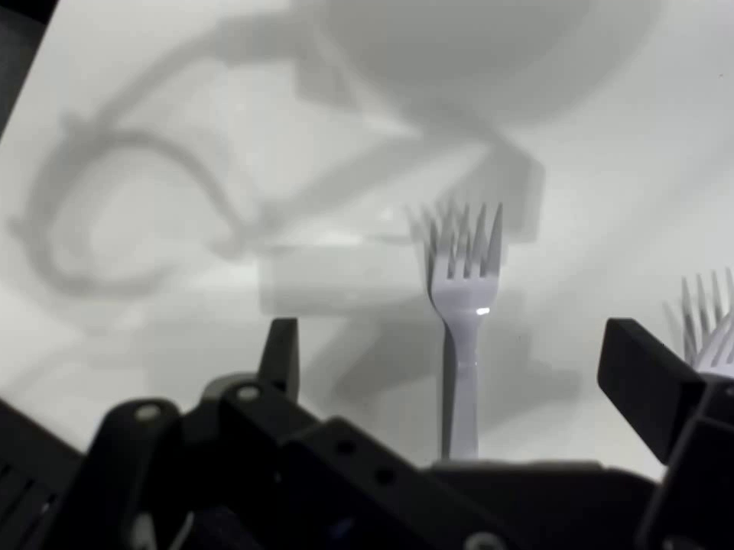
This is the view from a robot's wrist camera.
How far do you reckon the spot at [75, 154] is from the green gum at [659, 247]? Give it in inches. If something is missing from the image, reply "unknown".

unknown

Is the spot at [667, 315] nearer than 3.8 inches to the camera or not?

no

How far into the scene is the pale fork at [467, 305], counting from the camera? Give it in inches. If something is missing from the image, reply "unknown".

8.8

